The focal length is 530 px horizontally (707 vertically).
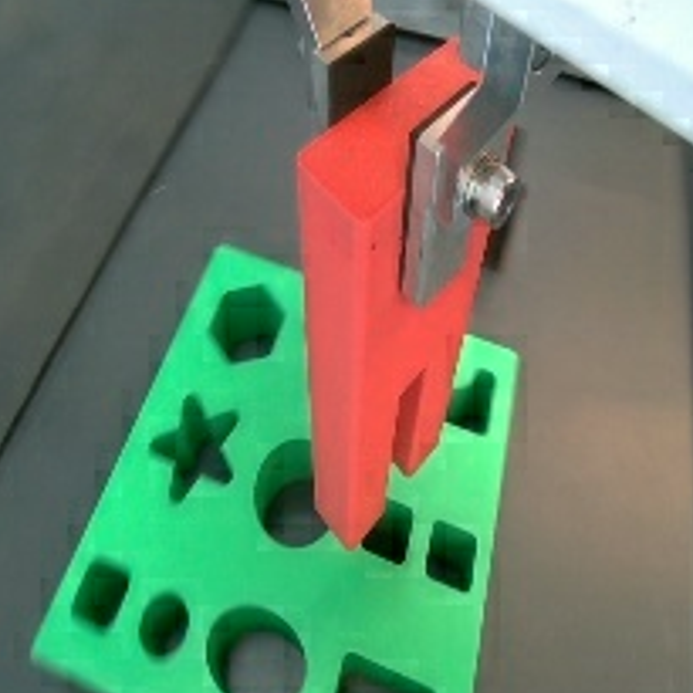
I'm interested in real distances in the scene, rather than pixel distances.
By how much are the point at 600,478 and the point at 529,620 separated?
9.8 centimetres

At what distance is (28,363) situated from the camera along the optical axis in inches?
15.79

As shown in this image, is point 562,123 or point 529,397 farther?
point 562,123

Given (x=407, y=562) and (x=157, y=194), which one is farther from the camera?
(x=157, y=194)

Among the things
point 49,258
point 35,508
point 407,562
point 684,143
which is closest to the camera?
point 407,562

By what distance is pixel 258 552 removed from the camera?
0.307 m

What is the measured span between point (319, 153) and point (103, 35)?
439 millimetres

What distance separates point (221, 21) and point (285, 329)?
0.347 m

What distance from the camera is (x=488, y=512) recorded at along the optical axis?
1.043ft

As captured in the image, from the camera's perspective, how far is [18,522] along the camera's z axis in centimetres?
36.3

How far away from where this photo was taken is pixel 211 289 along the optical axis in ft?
1.265

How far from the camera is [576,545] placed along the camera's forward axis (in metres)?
0.359

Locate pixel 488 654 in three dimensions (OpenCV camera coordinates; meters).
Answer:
(0.089, 0.145, 0.331)

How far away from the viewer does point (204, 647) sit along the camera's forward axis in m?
0.286

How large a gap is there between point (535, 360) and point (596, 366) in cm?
4.9

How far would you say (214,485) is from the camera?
1.062 feet

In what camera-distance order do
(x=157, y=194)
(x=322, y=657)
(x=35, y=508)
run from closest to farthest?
(x=322, y=657)
(x=35, y=508)
(x=157, y=194)

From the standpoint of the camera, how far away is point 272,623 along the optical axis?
31.6cm

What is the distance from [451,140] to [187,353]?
0.941 feet

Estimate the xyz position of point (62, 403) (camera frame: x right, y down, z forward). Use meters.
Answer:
(-0.214, 0.033, 0.401)

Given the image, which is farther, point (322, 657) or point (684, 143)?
point (684, 143)

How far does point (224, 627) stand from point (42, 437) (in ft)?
0.620

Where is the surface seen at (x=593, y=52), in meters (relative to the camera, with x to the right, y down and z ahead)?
(0.034, -0.030, 0.071)
